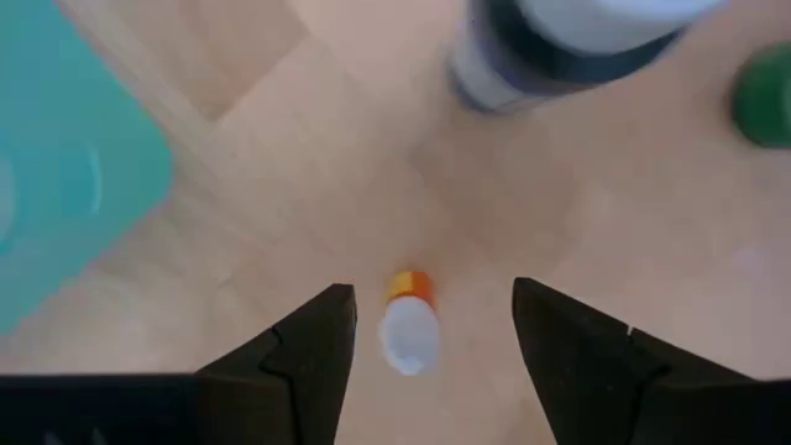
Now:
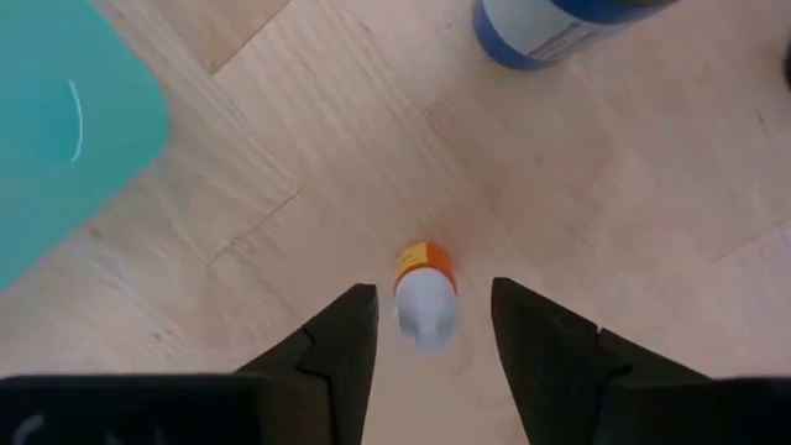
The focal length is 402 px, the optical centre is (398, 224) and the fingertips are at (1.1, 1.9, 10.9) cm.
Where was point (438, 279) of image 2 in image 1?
[422, 307]
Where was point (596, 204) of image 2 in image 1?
[564, 234]
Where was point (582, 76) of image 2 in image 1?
[547, 125]
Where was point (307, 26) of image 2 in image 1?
[299, 80]
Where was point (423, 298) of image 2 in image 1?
[408, 324]
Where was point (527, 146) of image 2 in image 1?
[498, 184]
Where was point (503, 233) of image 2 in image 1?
[481, 261]
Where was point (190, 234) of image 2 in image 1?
[194, 268]
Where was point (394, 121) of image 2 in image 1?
[377, 164]
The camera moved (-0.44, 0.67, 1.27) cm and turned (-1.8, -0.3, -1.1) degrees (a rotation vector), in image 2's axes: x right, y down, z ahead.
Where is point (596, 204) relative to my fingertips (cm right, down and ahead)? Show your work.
Match in image 1: (564, 234)
Lens distortion: small
Corrected for the turn = (564, 234) rotated by (1.8, 0.3, 1.1) degrees = (566, 225)
Shift in x = 566 - 596 = -30 px
Pixels from centre = 566 - 398 = 168 px
Depth = (focal length * move right - pixels from centre * move ahead) / shift = (402 * (-0.44) - 168 * 1.27) / (-30) = (-176.88 - 213.36) / (-30) = -390.24 / (-30) = 13.0 cm
Right of the camera = (x - centre x) * depth / focal length = (596 - 398) * 13.0 / 402 = 6.4 cm
Down from the camera = (y - centre y) * depth / focal length = (204 - 224) * 13.0 / 402 = -0.6 cm
Offset = (right, down, depth) - fingertips = (6.4, -0.6, 13.0) - (1.1, 1.9, 10.9) = (5.3, -2.5, 2.1) cm
Between the fingers? no
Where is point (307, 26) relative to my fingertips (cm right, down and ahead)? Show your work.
Match in image 1: (299, 80)
Lens distortion: small
Corrected for the turn = (299, 80) rotated by (1.8, 0.3, 1.1) degrees = (303, 64)
Shift in y = 64 - 26 = 38 px
Pixels from centre = 64 - 224 = -160 px
Depth = (focal length * move down - pixels from centre * move ahead) / shift = (402 * 0.67 - (-160) * 1.27) / 38 = (269.34 - (-203.2)) / 38 = 472.54 / 38 = 12.4 cm
Right of the camera = (x - centre x) * depth / focal length = (307 - 398) * 12.4 / 402 = -2.8 cm
Down from the camera = (y - centre y) * depth / focal length = (26 - 224) * 12.4 / 402 = -6.1 cm
Offset = (right, down, depth) - fingertips = (-2.8, -6.1, 12.4) - (1.1, 1.9, 10.9) = (-3.9, -8.0, 1.5) cm
Between the fingers? no
